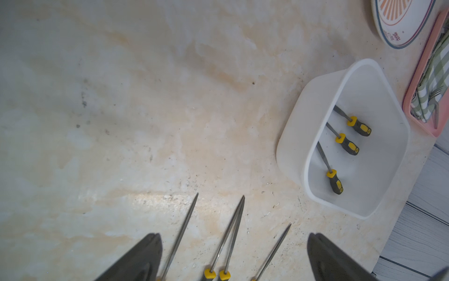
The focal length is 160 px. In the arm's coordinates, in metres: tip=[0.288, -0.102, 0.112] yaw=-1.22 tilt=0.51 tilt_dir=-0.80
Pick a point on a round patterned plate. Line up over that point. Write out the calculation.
Round patterned plate: at (401, 16)
Spot straight below the gripper: (188, 171)
Offset right in the image ≈ 0.358 m
Offset up in the image ≈ 0.198 m
Image right, in the arm's axes = (cos(yaw), sin(yaw)) = (cos(-1.22), sin(-1.22)) = (0.344, -0.939)
Image up, in the arm's axes = (-sin(yaw), cos(yaw)) = (0.939, 0.344)
Move = offset right · image right + offset up · image up = 0.358 · (0.344, -0.939) + 0.198 · (0.939, 0.344) = (0.309, -0.268) m
Goal = tip + move = (0.288, -0.102) + (0.309, -0.268) = (0.597, -0.370) m
Distance to move = √(0.309² + (-0.268)²) = 0.409 m
Lined up already (within 0.02 m)? 0.409 ≥ 0.02, so no
